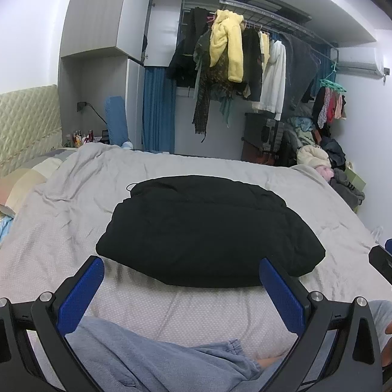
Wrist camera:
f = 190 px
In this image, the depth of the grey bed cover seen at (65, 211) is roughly 51.7 centimeters.
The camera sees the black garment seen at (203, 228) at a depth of 37.7 centimeters.
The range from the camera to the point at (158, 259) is 33.4 centimeters.
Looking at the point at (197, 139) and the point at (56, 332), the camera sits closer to the point at (56, 332).
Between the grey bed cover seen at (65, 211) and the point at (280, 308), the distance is 65.6 centimeters.
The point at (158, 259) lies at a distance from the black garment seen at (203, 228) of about 11.0 centimeters.
